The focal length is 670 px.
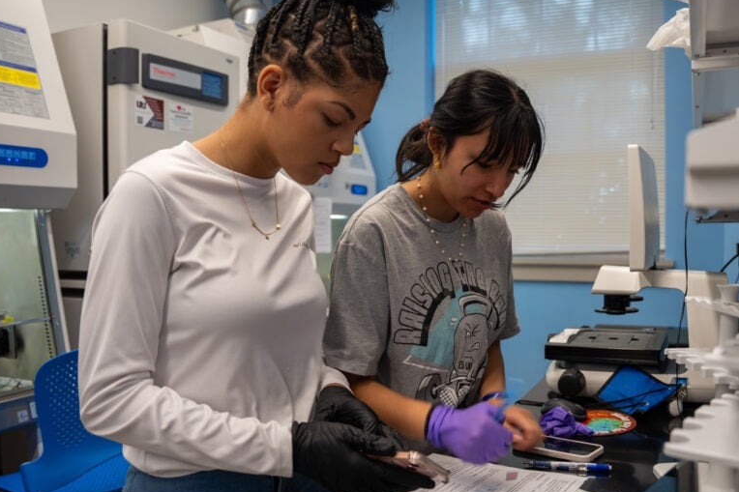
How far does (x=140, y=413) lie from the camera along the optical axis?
761 mm

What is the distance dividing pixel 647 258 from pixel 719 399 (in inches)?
33.8

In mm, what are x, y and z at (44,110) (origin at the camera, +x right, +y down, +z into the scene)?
(-975, -405, 2077)

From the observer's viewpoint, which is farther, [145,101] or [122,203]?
[145,101]

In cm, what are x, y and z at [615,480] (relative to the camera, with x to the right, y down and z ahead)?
(38, 36, 99)

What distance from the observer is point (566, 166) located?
326 cm

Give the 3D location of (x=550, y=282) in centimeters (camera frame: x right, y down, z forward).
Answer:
(90, 18, 328)

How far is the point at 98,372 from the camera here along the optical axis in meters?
0.77

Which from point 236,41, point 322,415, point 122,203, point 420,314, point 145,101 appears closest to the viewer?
point 122,203

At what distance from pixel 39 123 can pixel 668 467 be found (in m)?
1.90

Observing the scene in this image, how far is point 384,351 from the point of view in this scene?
44.8 inches

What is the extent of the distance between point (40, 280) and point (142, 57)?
2.70ft

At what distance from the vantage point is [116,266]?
0.77 meters

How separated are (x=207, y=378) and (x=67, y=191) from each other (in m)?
1.53

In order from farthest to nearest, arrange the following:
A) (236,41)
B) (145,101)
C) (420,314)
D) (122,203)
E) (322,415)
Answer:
(236,41) > (145,101) > (420,314) > (322,415) > (122,203)

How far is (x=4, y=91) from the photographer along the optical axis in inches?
77.7

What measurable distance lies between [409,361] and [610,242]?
2.34 m

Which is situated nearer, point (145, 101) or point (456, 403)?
point (456, 403)

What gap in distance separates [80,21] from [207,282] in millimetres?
2589

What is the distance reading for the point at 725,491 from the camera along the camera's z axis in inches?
35.9

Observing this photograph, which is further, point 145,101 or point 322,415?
point 145,101

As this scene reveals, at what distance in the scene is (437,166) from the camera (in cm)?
118

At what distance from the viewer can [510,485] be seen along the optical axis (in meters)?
0.95
